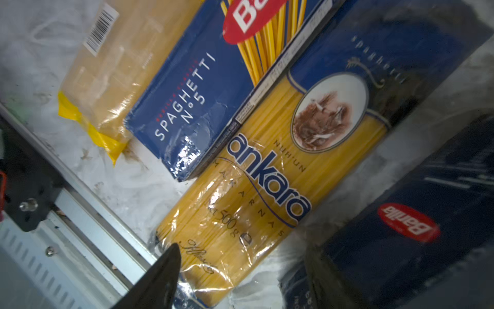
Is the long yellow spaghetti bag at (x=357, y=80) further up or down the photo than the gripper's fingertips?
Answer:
up
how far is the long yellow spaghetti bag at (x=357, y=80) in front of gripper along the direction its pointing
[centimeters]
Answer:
5.9 centimeters
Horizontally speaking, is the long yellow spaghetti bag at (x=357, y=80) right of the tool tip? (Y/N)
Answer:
Y
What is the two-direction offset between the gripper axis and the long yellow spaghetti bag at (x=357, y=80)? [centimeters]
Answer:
right by 7.4 centimeters; up by 7.7 centimeters
